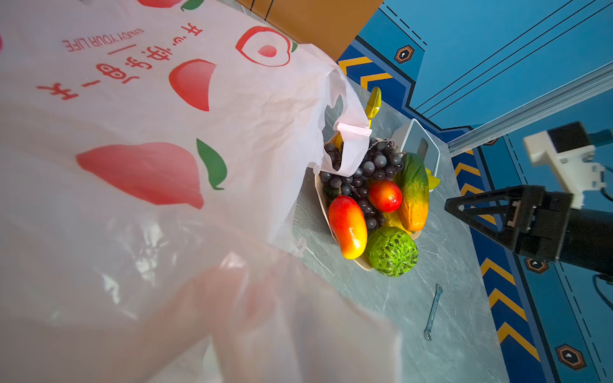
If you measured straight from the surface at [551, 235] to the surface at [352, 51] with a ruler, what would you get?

Somewhere around 20.6 in.

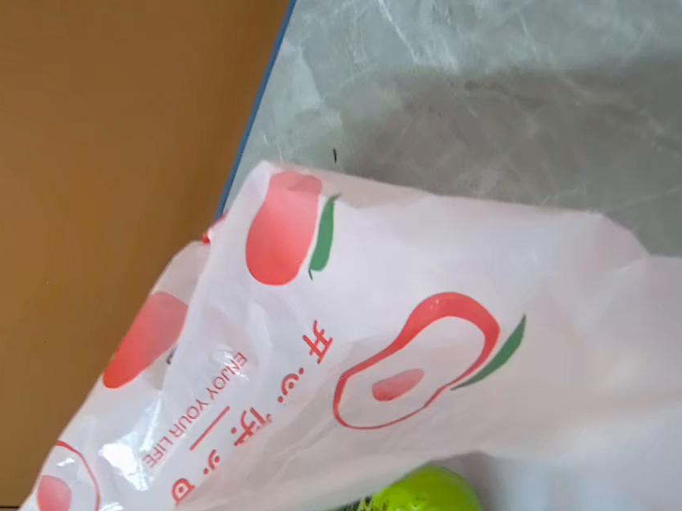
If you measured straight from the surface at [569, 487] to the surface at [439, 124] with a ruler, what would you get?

Somewhere around 8.9 in.

